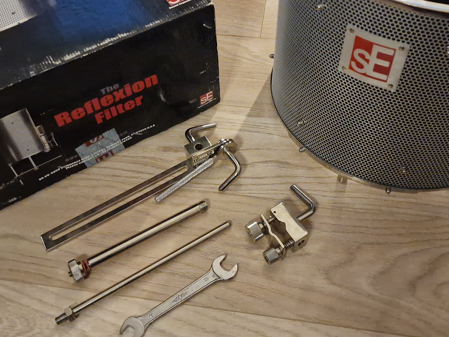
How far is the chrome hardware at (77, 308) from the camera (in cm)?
69.4
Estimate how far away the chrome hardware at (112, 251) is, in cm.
71.5
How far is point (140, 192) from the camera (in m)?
0.736
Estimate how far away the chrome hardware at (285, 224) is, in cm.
72.4
